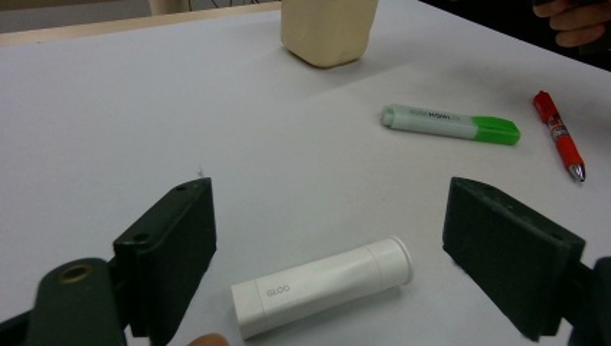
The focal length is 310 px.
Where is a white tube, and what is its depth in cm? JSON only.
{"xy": [288, 294], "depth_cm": 13.8}
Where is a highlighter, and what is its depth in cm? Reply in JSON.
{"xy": [486, 129], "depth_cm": 26.9}
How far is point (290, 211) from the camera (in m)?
0.20
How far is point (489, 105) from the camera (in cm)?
32.8
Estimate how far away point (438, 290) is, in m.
0.17
